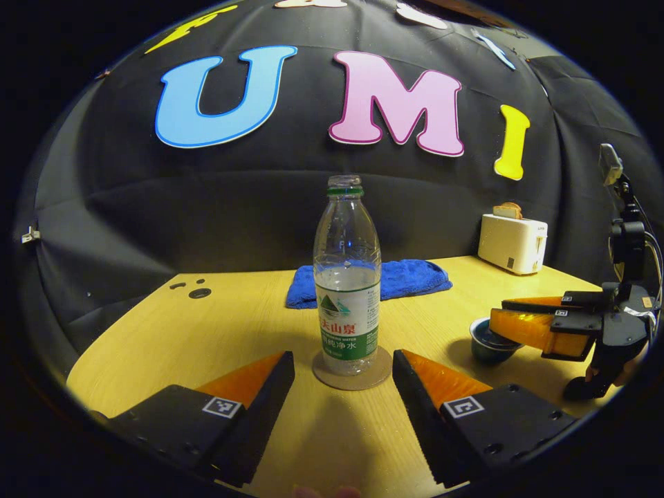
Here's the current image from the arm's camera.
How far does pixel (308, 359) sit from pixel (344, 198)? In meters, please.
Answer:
Just about 0.221 meters.
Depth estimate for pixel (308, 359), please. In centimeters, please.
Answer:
About 24.7 centimeters.
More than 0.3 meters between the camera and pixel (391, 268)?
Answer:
yes
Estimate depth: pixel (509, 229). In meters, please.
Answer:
Somewhere near 0.455 meters.
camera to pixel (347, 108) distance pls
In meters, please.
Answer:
Around 0.371 meters.
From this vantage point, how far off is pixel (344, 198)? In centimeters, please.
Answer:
It's 16.9 centimeters away.
